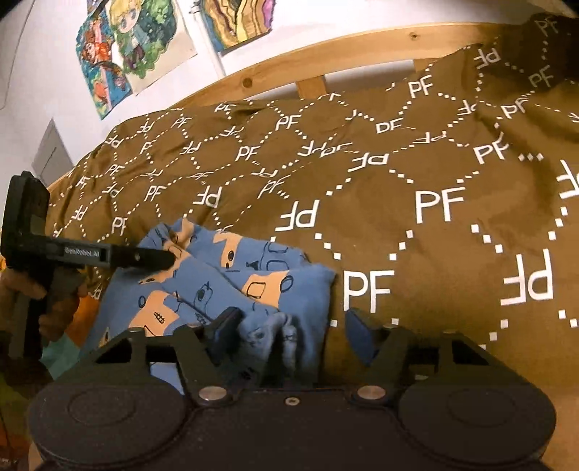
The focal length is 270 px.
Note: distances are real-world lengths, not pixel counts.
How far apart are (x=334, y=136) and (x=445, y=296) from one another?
25.9 centimetres

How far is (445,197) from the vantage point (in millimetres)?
139

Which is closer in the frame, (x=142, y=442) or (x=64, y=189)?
(x=142, y=442)

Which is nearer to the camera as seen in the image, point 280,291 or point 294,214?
point 280,291

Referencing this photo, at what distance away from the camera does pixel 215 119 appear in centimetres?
38.7

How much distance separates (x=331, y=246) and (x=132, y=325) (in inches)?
6.08

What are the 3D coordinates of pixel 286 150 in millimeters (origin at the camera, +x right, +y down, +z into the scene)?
(-8, -124, 333)

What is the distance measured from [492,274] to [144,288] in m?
0.237

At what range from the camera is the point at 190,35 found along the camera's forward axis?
1.357ft

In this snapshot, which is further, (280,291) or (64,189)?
(64,189)

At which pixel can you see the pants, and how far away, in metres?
(232, 283), 0.175 metres

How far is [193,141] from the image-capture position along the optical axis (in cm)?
38.0

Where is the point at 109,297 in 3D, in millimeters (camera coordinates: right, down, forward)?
(-172, 47, 208)

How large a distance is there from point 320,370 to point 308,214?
0.106m

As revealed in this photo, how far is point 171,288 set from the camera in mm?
187

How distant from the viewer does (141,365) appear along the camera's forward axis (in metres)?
0.061

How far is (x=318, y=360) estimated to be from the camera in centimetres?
14.0

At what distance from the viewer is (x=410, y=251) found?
0.145m
